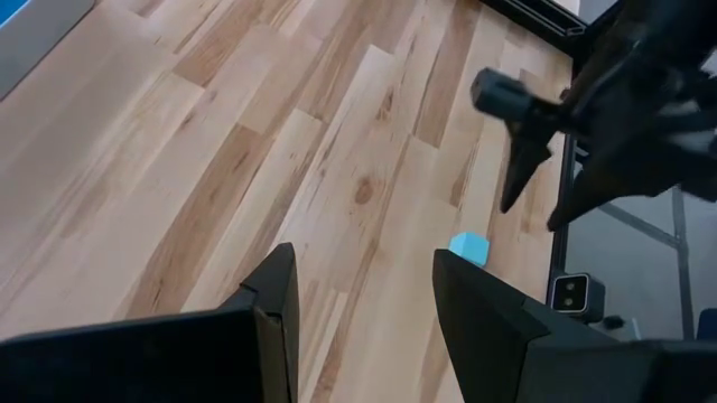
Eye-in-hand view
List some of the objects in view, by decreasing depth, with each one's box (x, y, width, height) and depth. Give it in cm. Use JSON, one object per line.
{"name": "black camera", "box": [550, 273, 55, 51], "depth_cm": 41.2}
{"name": "light blue cube", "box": [449, 233, 41, 35], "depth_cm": 39.4}

